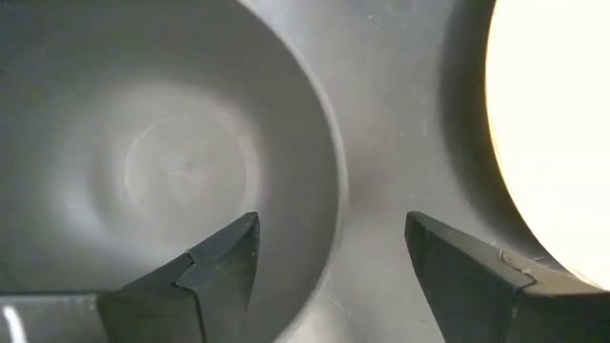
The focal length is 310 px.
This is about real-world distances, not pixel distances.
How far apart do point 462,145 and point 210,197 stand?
145mm

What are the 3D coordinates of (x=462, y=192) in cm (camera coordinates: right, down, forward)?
(9.0, 1.1, 17.7)

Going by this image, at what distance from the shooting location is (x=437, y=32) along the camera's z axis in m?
0.167

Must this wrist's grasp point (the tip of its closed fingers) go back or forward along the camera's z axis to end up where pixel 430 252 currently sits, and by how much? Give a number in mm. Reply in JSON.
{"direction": "back", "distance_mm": 21}

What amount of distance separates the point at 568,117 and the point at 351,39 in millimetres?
121

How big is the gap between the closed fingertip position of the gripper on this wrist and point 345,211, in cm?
6.7

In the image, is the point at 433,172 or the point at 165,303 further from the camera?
the point at 433,172

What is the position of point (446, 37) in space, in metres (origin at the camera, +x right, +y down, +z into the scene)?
(0.076, -0.075, 0.167)

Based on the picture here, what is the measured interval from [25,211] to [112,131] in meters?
0.049

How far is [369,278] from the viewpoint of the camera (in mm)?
182

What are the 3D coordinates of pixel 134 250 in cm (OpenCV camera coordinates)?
(-9.2, 4.0, 16.3)

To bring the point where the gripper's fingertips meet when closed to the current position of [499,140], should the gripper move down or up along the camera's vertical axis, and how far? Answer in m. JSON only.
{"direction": "up", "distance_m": 0.036}

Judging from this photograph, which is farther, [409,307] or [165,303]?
[409,307]

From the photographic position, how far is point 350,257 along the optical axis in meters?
0.179

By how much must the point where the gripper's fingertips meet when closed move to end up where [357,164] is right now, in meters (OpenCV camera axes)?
(0.018, -0.025, 0.064)

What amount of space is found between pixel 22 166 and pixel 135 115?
0.050 meters

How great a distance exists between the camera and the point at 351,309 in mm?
183

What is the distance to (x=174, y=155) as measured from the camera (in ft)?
0.550

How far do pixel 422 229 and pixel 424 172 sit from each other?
0.090 m

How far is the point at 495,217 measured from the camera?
0.590 ft

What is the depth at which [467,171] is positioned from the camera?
0.577 feet

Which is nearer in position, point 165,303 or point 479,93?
point 165,303

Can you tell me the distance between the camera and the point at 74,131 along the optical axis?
0.456 feet

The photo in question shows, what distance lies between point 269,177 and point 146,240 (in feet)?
0.253

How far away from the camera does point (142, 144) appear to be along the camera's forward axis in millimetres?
164
